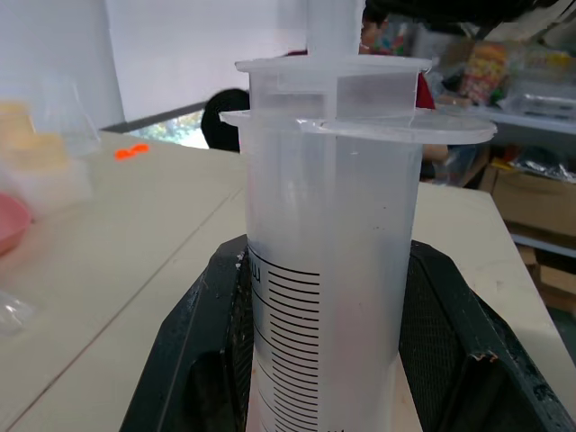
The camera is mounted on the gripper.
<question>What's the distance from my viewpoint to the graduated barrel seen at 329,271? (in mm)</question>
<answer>71</answer>
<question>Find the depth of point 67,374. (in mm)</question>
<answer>262</answer>
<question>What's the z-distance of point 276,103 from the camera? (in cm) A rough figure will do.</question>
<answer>7</answer>
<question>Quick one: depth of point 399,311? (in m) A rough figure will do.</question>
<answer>0.08</answer>
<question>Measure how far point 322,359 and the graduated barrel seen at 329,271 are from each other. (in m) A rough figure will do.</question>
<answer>0.02</answer>
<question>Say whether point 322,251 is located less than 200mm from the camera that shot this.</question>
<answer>Yes.</answer>
